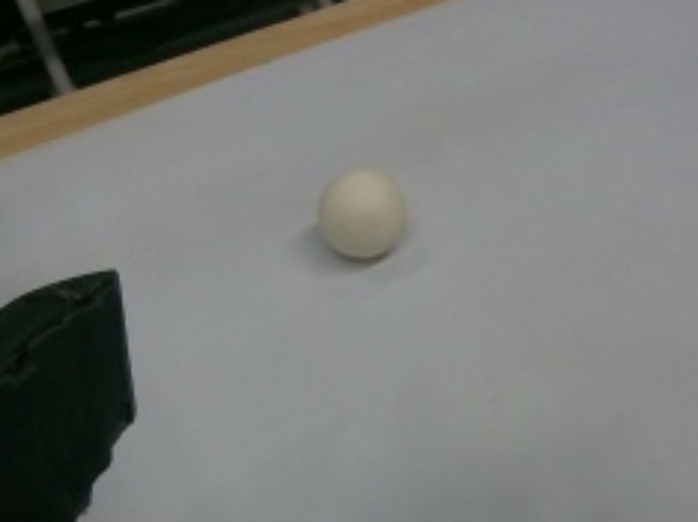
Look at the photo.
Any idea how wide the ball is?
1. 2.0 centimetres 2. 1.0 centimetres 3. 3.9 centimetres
3
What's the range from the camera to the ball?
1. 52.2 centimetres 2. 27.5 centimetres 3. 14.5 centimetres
2
